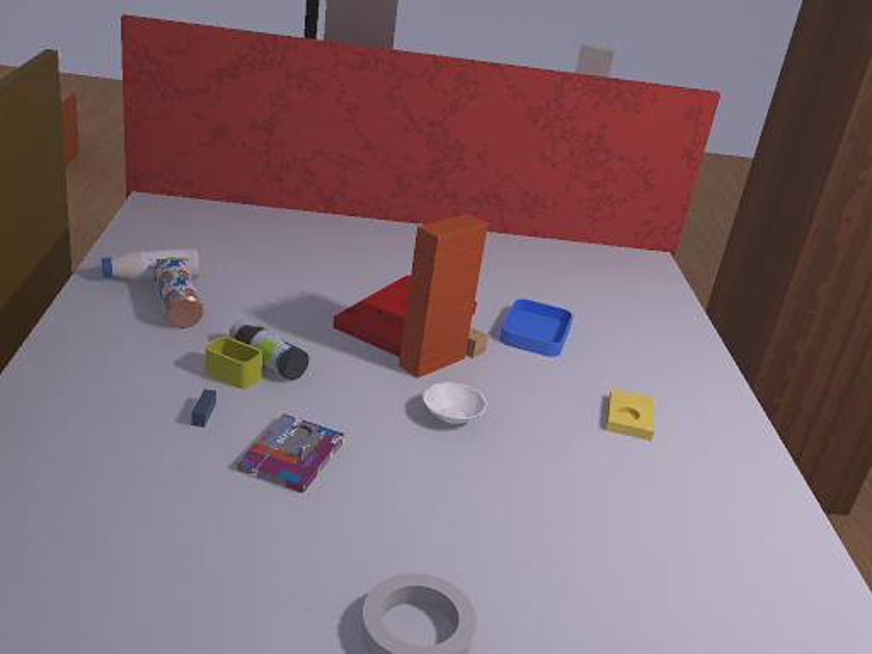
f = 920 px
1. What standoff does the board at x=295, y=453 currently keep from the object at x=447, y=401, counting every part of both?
11.7 cm
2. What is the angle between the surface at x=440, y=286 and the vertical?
0°
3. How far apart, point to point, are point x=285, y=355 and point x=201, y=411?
14.8 cm
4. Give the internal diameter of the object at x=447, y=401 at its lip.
8.0 cm
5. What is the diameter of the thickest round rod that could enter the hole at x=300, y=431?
2.9 cm
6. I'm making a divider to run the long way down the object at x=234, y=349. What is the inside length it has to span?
6.3 cm
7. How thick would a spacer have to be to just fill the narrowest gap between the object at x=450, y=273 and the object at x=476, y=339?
0.9 cm
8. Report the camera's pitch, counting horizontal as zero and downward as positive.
29°
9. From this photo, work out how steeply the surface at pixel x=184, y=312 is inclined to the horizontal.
90°
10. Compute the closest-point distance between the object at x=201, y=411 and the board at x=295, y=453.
7.5 cm
